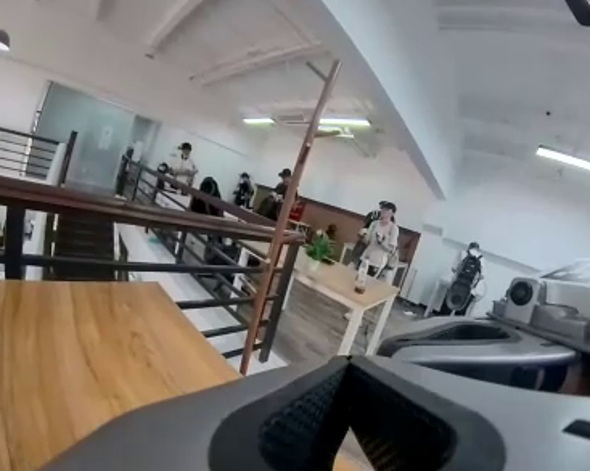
[INFO] nearer of the surface at (254, 147) and the surface at (420, 277): The surface at (420, 277).
[INFO] camera distance difference the surface at (540, 122) vs the surface at (568, 335): 1.95 metres.
[INFO] nearer to lens (the surface at (139, 258) / the surface at (209, 261)): The surface at (209, 261).
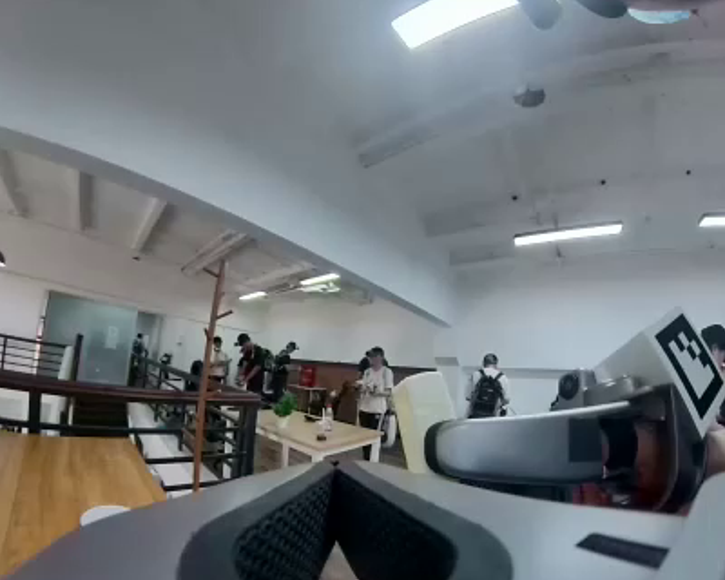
[INFO] nearer of the surface at (274, 345) and the surface at (497, 200): The surface at (497, 200).
[INFO] camera distance difference the surface at (481, 124) vs the surface at (198, 463): 1.14 metres.
[INFO] nearer to lens (the surface at (359, 153) / the surface at (493, 299)): The surface at (359, 153).
